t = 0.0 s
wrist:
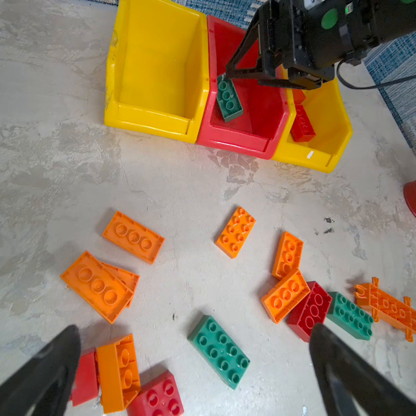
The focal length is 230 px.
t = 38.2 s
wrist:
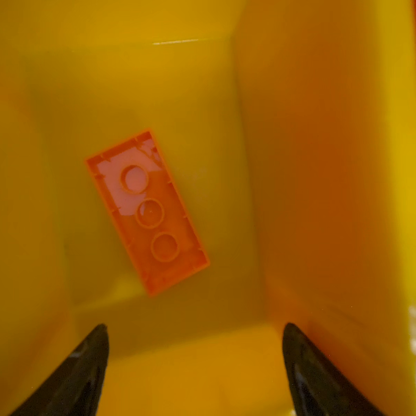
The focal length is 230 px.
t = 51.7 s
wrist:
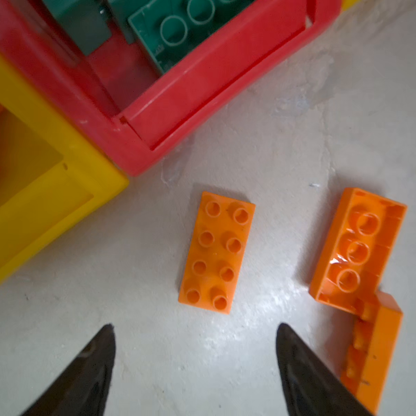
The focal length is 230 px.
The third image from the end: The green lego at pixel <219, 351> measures 34 millimetres across.
